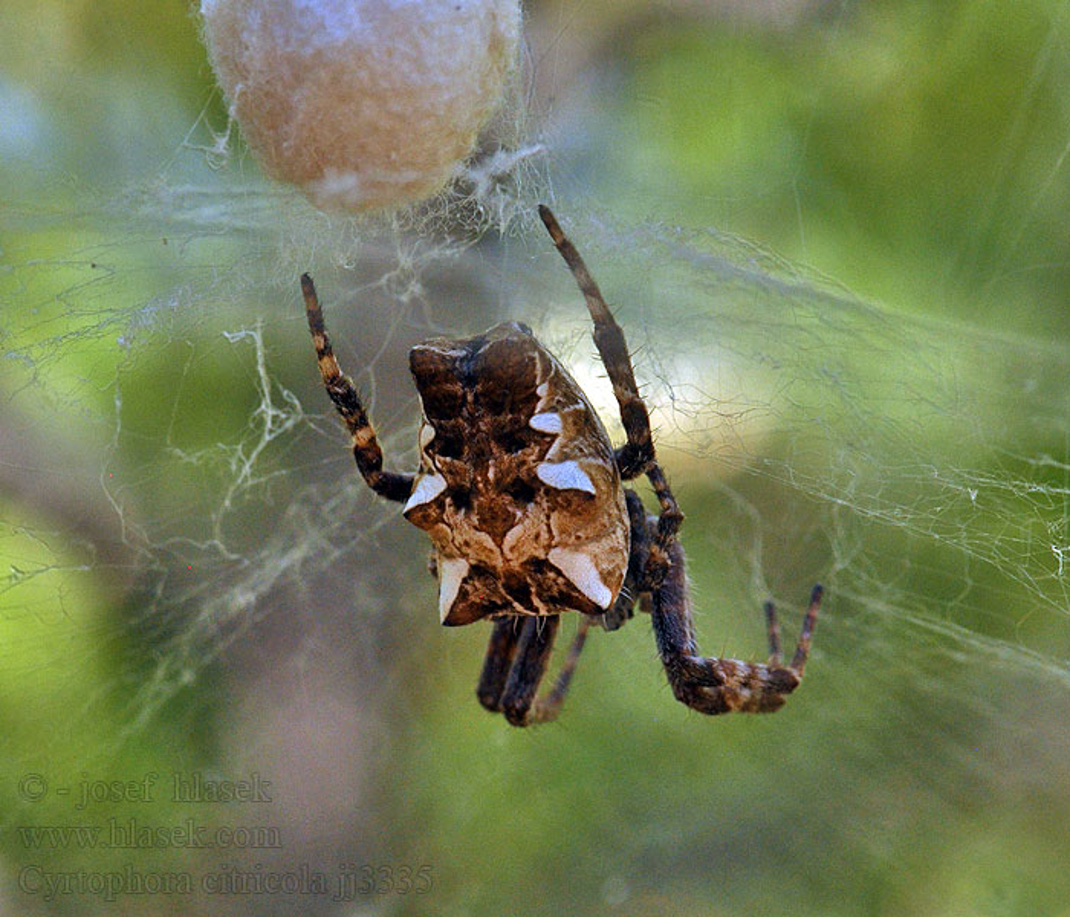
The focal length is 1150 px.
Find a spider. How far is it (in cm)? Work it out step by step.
Position in the image: (549, 514)
Opposite edges: (306, 275), (710, 711)
Apparent span = √((710 − 306)² + (711 − 275)²) = 594 px
True span ≈ 2.2 cm
Distance from the camera = focal length × true span / apparent span = 1150 × 2.2 / 594 = 4.3 cm
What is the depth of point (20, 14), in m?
0.048
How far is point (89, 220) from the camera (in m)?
0.049
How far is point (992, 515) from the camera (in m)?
0.047
